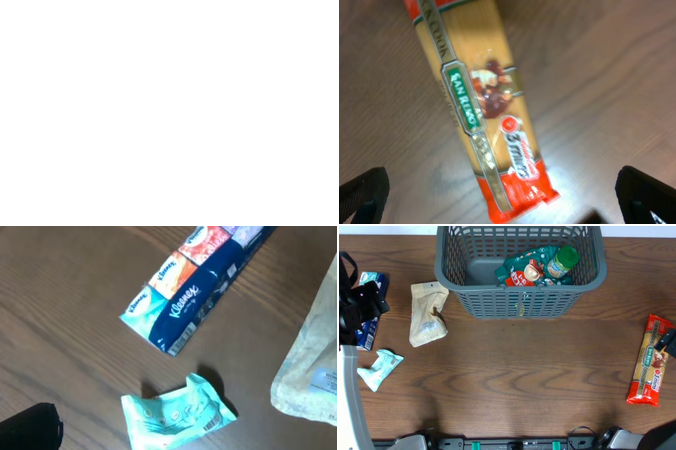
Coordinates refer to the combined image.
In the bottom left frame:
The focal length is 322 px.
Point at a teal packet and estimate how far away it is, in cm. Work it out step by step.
Location: (178, 414)
Edge pixels: (127, 430), (220, 395)
Span in pixels = sqrt((220 - 127)^2 + (430 - 395)^2) = 99 px
Real span: about 11.4 cm
Depth = focal length * real span / span in pixels = 322 * 11.4 / 99 = 37.1 cm
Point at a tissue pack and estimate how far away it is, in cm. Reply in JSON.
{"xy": [210, 256], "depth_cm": 38.2}
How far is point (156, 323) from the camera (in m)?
0.373
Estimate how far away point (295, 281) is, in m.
0.428
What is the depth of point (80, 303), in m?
0.453
